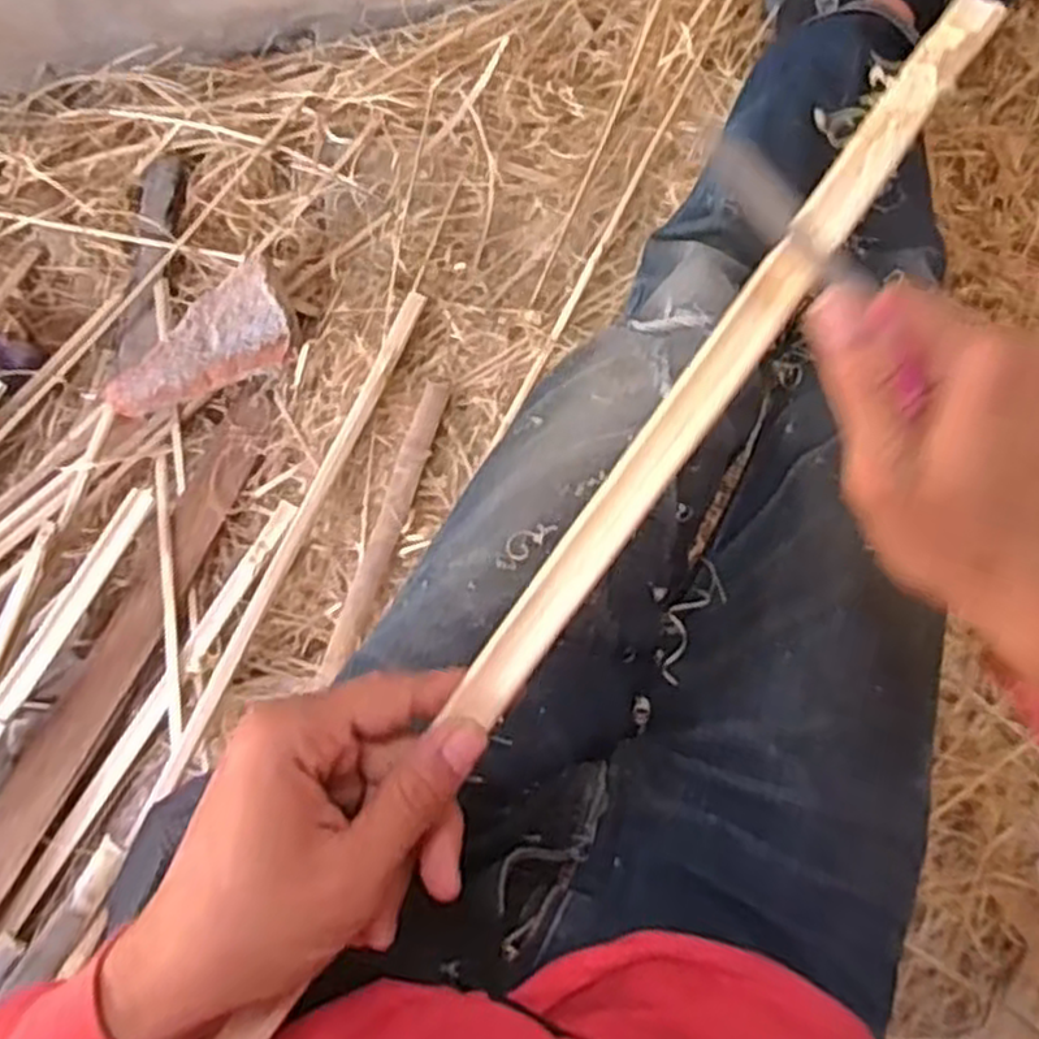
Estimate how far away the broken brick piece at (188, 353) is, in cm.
85.3
